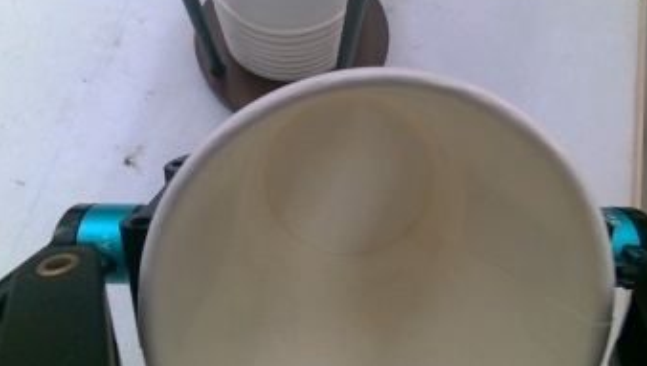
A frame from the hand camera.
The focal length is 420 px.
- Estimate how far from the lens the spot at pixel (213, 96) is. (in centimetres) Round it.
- It's 23cm away.
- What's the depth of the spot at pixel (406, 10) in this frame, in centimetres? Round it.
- The camera is 25cm from the spot at pixel (406, 10).
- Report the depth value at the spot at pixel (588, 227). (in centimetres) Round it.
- Looks like 7cm.
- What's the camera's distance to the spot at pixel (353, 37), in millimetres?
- It's about 160mm away.
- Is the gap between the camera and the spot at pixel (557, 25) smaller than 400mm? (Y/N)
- Y
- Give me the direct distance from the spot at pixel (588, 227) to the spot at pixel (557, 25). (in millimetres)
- That's roughly 224mm.
